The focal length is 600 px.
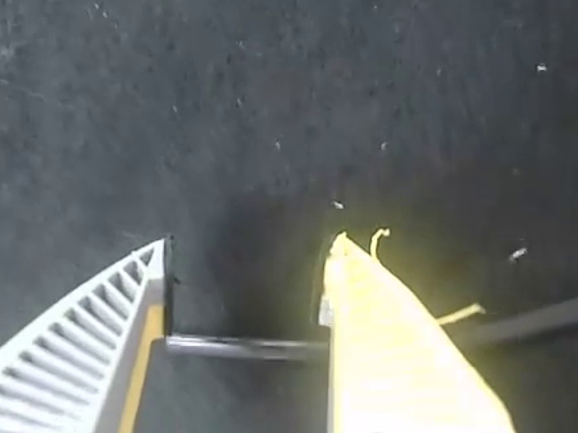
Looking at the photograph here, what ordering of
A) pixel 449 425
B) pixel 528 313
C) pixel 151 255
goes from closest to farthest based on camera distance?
pixel 449 425, pixel 151 255, pixel 528 313

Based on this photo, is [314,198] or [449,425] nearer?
[449,425]

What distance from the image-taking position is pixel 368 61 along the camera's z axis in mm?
140

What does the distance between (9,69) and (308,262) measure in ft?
0.29

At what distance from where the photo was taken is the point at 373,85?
0.14m

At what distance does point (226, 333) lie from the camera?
139mm

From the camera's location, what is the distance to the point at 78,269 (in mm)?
142

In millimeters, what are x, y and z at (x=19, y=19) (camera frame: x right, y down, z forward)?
(-69, -51, 147)

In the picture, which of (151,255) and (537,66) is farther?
(537,66)

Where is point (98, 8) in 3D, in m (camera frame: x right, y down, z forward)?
(-0.048, -0.053, 0.145)

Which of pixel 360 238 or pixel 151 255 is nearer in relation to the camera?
pixel 151 255

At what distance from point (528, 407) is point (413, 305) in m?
0.05

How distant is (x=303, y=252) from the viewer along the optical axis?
13.9 centimetres

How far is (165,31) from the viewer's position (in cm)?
14.4

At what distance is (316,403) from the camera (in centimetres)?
13.7

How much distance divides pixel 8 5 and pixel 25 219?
56 millimetres

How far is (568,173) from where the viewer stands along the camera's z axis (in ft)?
0.44

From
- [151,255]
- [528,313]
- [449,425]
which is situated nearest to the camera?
[449,425]

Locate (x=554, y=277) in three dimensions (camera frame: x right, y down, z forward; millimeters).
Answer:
(55, 13, 135)

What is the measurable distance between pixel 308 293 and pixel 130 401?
0.05 metres

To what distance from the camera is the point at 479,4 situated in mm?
138

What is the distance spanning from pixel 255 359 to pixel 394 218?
44 millimetres

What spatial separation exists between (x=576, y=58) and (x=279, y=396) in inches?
3.88
